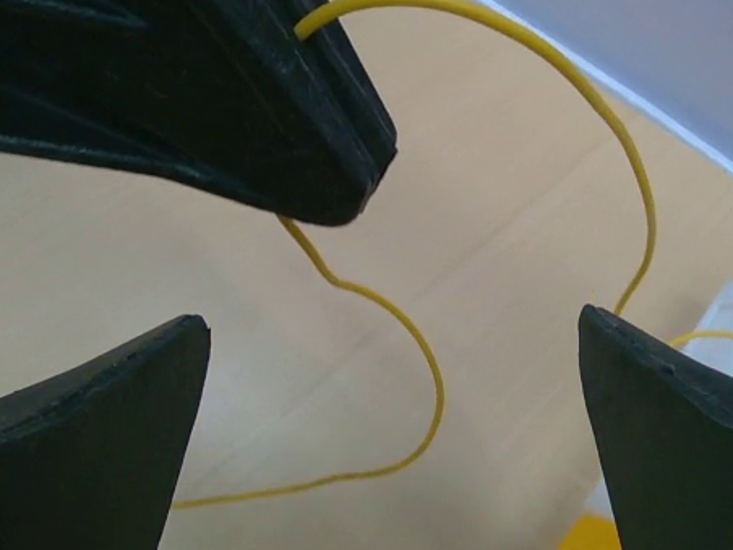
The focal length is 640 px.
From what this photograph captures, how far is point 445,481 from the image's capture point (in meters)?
0.261

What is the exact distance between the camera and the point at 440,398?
278 millimetres

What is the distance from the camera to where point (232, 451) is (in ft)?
0.895

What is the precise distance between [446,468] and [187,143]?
206 millimetres

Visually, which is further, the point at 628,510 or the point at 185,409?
the point at 185,409

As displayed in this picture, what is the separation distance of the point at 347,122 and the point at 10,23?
0.044 meters

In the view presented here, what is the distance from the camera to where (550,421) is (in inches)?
10.66

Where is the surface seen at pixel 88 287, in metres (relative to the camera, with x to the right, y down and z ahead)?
(-0.132, 0.006, 0.316)

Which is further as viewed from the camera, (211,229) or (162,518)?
(211,229)

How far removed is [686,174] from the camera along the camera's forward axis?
332 mm

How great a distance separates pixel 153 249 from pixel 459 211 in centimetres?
15.5

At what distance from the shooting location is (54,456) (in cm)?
9.1

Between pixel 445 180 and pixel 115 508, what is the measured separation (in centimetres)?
25.9

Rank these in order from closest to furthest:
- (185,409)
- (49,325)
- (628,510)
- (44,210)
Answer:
(628,510), (185,409), (49,325), (44,210)

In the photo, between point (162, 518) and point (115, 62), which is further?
point (162, 518)

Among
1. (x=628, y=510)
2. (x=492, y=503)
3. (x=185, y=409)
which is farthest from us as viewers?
(x=492, y=503)

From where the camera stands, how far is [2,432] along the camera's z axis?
84 millimetres

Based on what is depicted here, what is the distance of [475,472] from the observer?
0.262m

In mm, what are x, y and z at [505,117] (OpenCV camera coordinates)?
(79, -90, 359)

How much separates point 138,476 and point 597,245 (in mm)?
255

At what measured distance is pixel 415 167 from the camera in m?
0.343

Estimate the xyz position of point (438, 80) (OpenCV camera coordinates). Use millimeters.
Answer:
(43, -116, 376)

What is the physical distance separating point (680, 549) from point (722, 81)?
30.1cm
